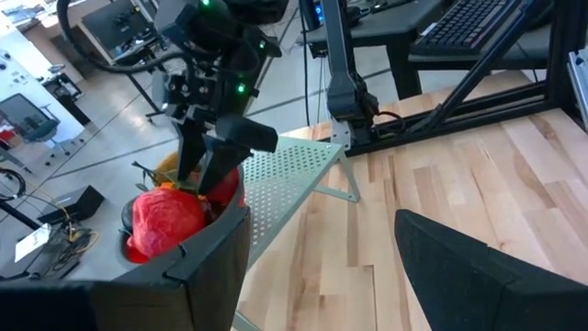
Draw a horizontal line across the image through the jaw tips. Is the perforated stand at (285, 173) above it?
yes
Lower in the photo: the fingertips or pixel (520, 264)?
pixel (520, 264)
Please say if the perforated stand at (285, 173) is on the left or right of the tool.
left
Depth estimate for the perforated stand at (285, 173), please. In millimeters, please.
507
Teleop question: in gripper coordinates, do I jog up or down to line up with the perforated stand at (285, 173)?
down
